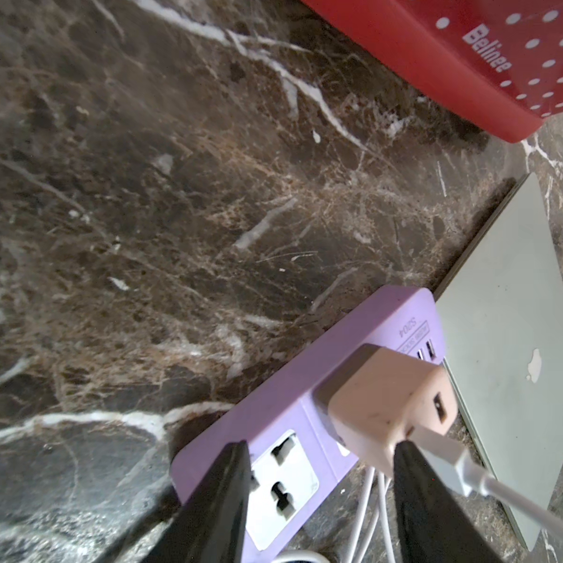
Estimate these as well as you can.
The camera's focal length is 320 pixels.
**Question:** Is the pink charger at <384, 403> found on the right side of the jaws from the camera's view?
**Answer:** Yes.

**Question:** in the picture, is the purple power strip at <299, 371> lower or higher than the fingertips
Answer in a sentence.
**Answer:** The purple power strip at <299, 371> is higher in the picture.

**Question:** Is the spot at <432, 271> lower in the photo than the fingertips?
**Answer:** No.

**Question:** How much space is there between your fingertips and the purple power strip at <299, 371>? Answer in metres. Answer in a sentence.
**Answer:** From the fingertips, the distance to the purple power strip at <299, 371> comes to 0.060 meters.

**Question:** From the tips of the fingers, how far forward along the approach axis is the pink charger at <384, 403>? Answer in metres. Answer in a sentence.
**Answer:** Along the tool axis, the pink charger at <384, 403> sits beyond the tool tip by 0.025 meters.

